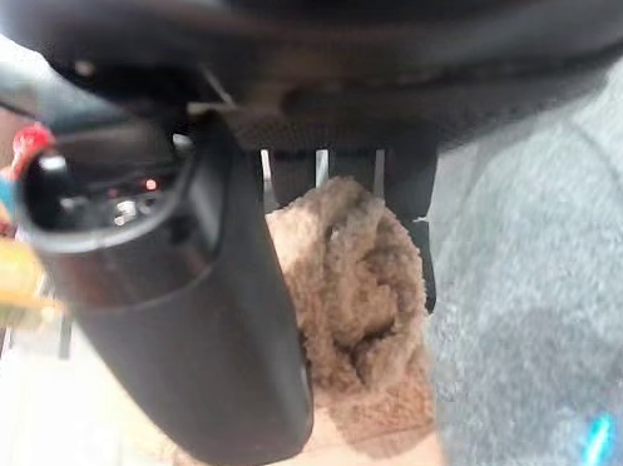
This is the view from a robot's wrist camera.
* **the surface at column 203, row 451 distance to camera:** 8cm.
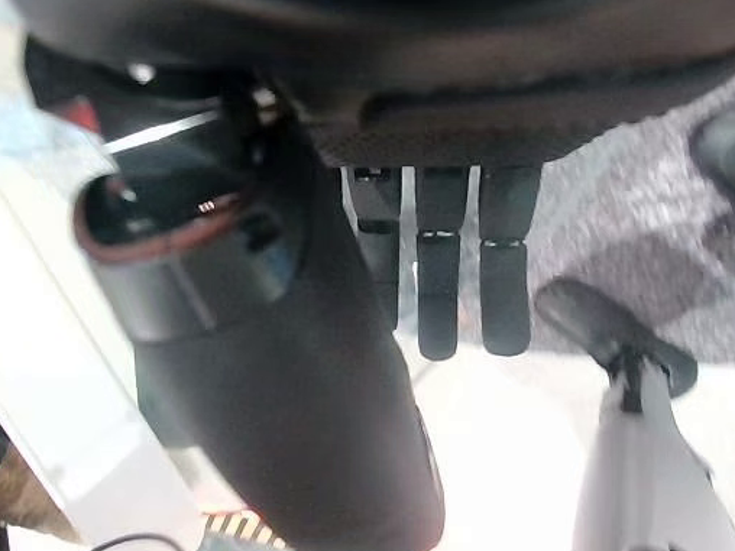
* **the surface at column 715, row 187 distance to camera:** 45cm.
